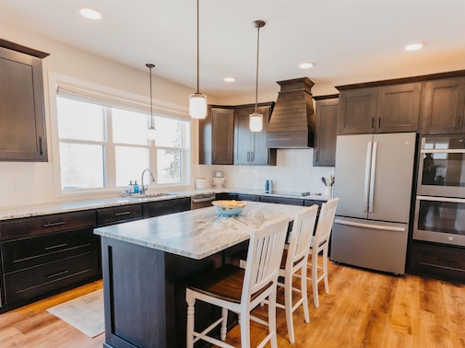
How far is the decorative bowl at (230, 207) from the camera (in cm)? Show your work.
Edge pixels: (211, 204), (246, 204)
Real size: about 30.6 cm
Apparent size = 246 - 211 = 35 px
Focal length: about 290 px
Distance from the camera = focal length * real size / apparent size = 290 * 30.6 / 35 = 253.5 cm
